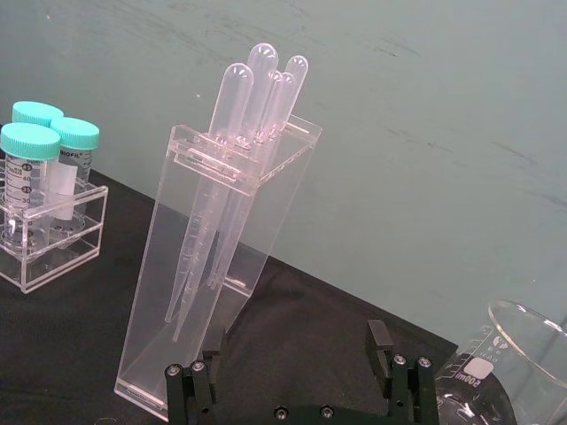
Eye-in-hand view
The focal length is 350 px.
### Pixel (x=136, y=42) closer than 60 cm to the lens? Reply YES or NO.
NO

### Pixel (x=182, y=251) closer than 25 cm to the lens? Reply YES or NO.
YES

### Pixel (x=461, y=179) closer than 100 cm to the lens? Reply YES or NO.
YES

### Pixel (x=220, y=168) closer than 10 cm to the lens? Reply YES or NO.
NO

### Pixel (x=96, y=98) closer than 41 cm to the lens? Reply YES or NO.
NO

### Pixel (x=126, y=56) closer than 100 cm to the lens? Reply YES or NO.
YES

